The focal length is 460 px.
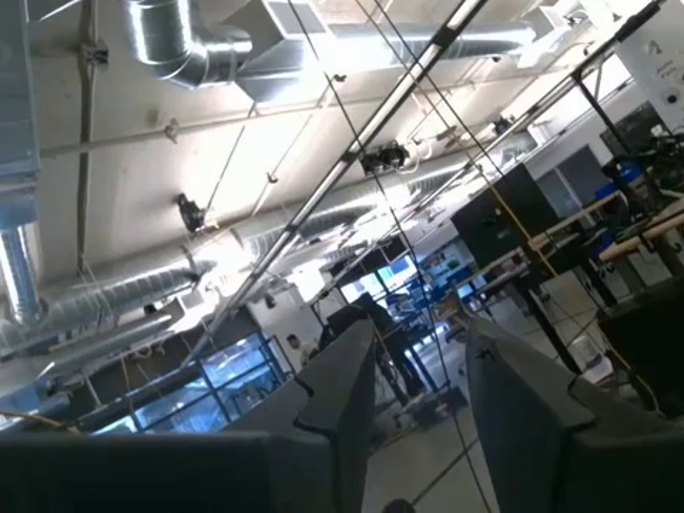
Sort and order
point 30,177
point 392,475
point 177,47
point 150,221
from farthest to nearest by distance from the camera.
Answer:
point 150,221 → point 392,475 → point 30,177 → point 177,47

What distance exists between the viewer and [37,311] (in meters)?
3.665

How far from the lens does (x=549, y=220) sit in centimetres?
251.6

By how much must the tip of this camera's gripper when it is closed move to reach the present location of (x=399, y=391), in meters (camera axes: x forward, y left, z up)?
(4.562, -0.577, -1.357)

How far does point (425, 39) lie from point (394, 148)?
1.934 meters

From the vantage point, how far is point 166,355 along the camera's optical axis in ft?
16.619

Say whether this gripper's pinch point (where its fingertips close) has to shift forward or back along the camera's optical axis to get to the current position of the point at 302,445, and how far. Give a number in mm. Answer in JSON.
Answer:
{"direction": "back", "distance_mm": 65}

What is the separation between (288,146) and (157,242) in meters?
1.500

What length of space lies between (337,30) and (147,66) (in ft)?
3.472

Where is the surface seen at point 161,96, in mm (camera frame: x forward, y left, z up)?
(2918, 1099, 985)

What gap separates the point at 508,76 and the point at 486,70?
364mm

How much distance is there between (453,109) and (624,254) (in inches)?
105.90

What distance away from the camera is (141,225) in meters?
3.961

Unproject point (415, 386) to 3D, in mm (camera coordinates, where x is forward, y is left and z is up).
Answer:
(4627, -752, -1324)

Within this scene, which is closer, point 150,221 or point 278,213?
point 150,221

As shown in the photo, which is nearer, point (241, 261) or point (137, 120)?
point (137, 120)

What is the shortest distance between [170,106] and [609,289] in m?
2.960

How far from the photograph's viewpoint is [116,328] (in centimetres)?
468.9

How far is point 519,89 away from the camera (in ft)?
15.952

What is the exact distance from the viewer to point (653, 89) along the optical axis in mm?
3073

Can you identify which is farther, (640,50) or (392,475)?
(392,475)

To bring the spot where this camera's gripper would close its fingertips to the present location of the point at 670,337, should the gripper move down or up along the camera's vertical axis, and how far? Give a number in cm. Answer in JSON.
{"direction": "down", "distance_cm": 34.3}

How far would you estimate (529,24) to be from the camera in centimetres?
371.1

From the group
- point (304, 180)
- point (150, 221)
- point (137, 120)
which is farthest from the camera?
point (304, 180)

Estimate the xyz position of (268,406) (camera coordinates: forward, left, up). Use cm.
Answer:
(6.4, 1.0, -2.1)

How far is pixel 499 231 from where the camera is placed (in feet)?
8.644

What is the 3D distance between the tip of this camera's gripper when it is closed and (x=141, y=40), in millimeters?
2164
